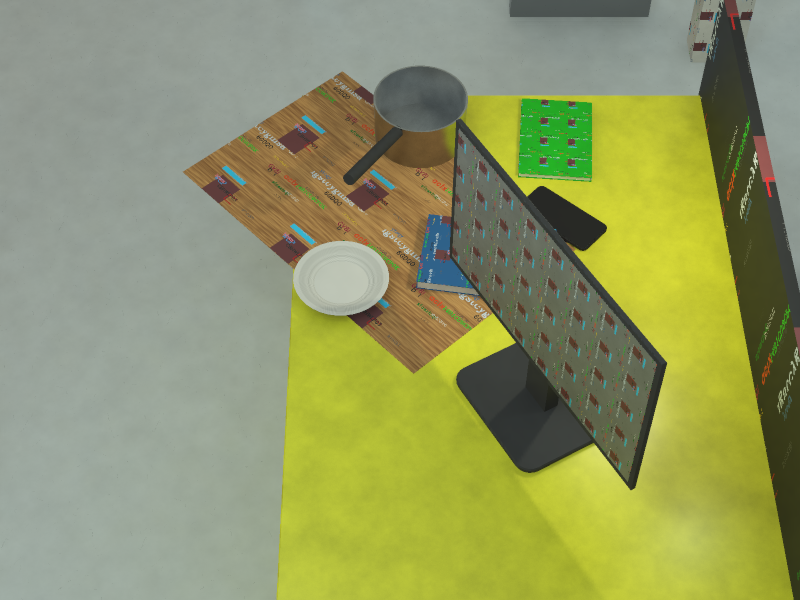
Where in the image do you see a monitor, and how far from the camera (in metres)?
[549, 329], 2.153 metres

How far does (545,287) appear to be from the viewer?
2.105 m

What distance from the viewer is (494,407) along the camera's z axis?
2.331 m

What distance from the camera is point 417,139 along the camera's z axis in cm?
260.0

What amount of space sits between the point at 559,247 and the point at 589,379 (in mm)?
211

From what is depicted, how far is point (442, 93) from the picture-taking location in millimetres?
2721

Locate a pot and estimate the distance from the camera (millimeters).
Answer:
(417, 112), 2742 millimeters

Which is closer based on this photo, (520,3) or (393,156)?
(393,156)

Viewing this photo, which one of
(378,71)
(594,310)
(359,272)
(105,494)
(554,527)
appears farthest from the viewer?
(378,71)

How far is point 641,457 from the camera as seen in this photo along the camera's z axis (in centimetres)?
206.1

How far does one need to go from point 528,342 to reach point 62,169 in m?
1.659

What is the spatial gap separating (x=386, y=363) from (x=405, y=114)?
0.566 m

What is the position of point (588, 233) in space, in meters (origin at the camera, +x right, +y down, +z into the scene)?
(0.327, -0.116, 2.556)

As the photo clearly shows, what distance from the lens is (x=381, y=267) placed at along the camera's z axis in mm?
2498

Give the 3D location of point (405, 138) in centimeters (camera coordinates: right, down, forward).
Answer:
(1.0, -28.6, 260.4)

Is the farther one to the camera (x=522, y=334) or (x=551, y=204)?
(x=551, y=204)

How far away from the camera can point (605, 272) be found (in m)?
2.514

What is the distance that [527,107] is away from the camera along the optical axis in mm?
2744

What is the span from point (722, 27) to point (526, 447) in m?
0.858
